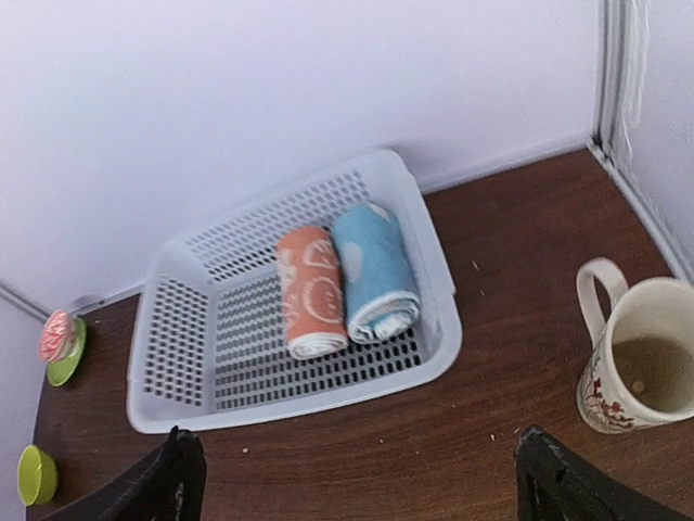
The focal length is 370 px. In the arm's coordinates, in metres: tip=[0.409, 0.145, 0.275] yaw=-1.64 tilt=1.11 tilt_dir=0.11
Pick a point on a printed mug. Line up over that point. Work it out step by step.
Printed mug: pixel (637, 379)
Spot straight below the gripper: (456, 483)
Gap right in the picture ≈ 0.188 m
Gap up in the picture ≈ 0.056 m
Picture right, in the arm's axes = (cos(yaw), sin(yaw)) = (cos(-1.64), sin(-1.64)) = (-0.069, -0.998)
Picture up, in the arm's axes = (-sin(yaw), cos(yaw)) = (0.998, -0.069)
Move = gap right * picture right + gap up * picture up = 0.188 * (-0.069, -0.998) + 0.056 * (0.998, -0.069) = (0.043, -0.191) m
Goal = tip + move = (0.409, 0.145) + (0.043, -0.191) = (0.452, -0.046) m
Distance to move = sqrt(0.043^2 + (-0.191)^2) = 0.196 m
Lined up before moving (within 0.02 m)? 0.196 >= 0.02, so no
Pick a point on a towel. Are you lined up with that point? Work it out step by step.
Towel: pixel (382, 297)
Spot straight below the gripper: (456, 483)
Gap right in the picture ≈ -0.039 m
Gap up in the picture ≈ 0.166 m
Picture right, in the arm's axes = (cos(yaw), sin(yaw)) = (cos(-1.64), sin(-1.64)) = (-0.069, -0.998)
Picture up, in the arm's axes = (-sin(yaw), cos(yaw)) = (0.998, -0.069)
Move = gap right * picture right + gap up * picture up = -0.039 * (-0.069, -0.998) + 0.166 * (0.998, -0.069) = (0.168, 0.027) m
Goal = tip + move = (0.409, 0.145) + (0.168, 0.027) = (0.577, 0.172) m
Distance to move = sqrt(0.168^2 + 0.027^2) = 0.170 m
Lined up (within 0.02 m)? 0.170 >= 0.02, so no
